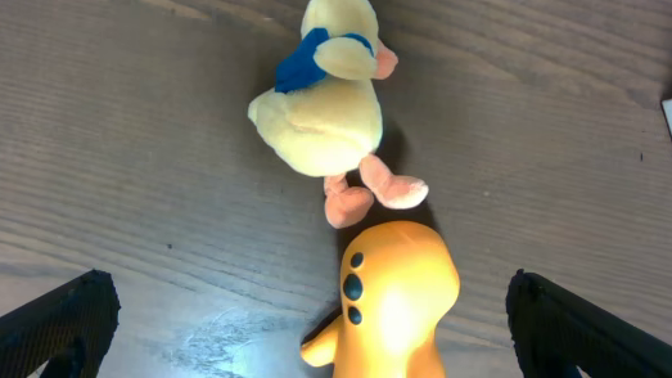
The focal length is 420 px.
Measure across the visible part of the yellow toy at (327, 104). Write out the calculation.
Actual span ≈ 12.9 cm
Edge pixels: (303, 19), (360, 218)
Apparent span = √((360 - 303)² + (218 - 19)²) = 207 px
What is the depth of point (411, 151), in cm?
28.6
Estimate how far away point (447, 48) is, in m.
0.296
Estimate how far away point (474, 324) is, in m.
0.274
